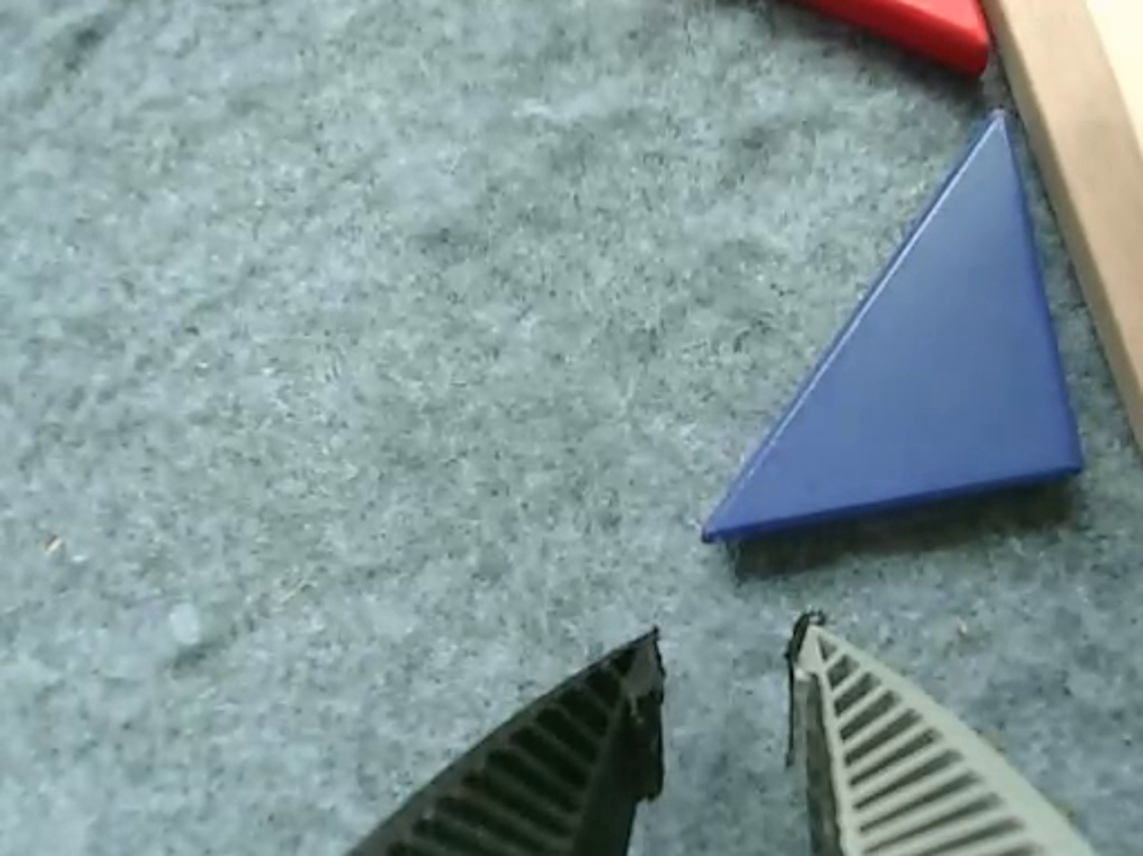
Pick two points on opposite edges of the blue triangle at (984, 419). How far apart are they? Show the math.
True span ≈ 3.2 cm
Endpoints: (848, 323), (1064, 476)
Apparent span = √((1064 - 848)² + (476 - 323)²) = 265 px
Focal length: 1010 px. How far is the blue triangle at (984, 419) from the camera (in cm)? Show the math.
Distance = focal length · true span / apparent span = 1010 · 3.2 / 265 = 12.2 cm
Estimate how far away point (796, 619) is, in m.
0.14
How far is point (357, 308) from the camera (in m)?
0.15
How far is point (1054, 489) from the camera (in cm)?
13.2
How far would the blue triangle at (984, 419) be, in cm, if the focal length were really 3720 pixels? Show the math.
Distance = focal length · true span / apparent span = 3720 · 3.2 / 265 = 44.9 cm
